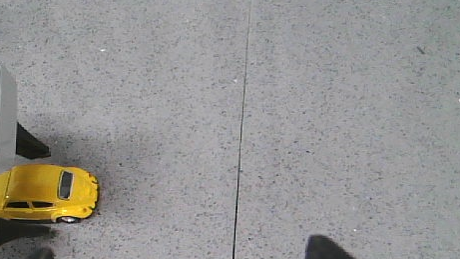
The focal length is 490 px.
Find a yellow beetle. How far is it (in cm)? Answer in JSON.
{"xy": [40, 193], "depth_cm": 40.5}
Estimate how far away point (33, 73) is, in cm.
52.2
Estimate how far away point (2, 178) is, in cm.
41.8
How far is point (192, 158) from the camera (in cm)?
44.8
